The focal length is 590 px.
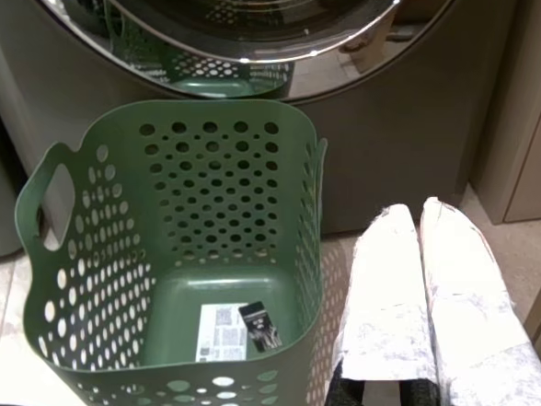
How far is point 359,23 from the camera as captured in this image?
2.386 ft

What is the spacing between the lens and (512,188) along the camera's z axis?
3.097 ft

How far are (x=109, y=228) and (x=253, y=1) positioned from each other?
325 mm

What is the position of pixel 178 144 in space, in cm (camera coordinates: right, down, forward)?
(-11.4, -7.5, 81.2)

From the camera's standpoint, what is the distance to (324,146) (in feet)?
2.044

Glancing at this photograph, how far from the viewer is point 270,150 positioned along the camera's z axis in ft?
2.680

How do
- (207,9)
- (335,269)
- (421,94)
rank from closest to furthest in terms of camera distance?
(207,9) → (421,94) → (335,269)

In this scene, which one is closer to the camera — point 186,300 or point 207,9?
point 207,9

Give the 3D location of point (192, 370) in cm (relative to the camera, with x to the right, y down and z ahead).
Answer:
(-6.5, 14.5, 52.0)

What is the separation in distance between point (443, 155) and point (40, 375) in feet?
2.182

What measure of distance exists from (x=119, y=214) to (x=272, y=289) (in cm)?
26.2

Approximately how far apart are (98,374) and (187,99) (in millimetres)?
376

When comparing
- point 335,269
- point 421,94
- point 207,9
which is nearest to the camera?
point 207,9

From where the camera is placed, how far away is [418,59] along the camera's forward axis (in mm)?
783

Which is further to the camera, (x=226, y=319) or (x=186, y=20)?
(x=226, y=319)

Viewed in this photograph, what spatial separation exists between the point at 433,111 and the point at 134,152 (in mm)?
417

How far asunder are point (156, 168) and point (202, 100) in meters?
0.119

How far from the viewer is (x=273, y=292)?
92.7 cm

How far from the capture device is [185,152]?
2.684 ft

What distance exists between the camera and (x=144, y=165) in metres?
0.820

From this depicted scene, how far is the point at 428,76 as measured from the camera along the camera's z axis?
807 millimetres

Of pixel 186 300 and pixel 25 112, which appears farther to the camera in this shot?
pixel 186 300

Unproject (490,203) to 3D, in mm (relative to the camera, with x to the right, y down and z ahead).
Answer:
(390, 0, 1007)
